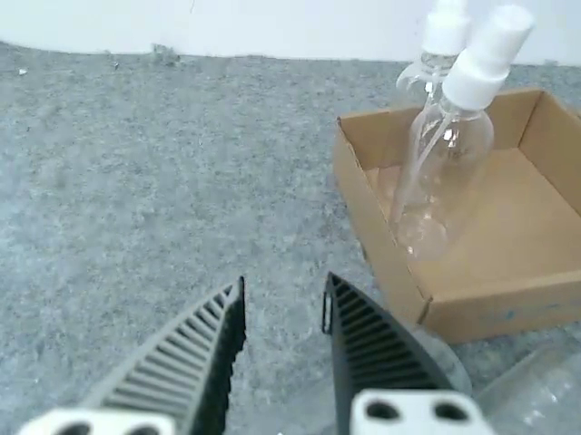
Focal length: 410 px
Q1. Straight-line distance, pixel x=181, y=290 to pixel x=159, y=372? I need it in centimeters. No need to be exact. Answer in JSON.
A1. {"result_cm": 17}

Q2. how about pixel x=543, y=183, is it farther than 40cm from the camera
Answer in JSON.
A2. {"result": false}

Q3. what depth is pixel x=308, y=198 at
I need it in centimeters. No need to be exact. Answer in JSON.
A3. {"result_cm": 30}

Q4. Seen from the camera, which is farther off, pixel x=159, y=372 or pixel x=38, y=187? Answer in JSON.
A4. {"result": "pixel x=38, y=187"}

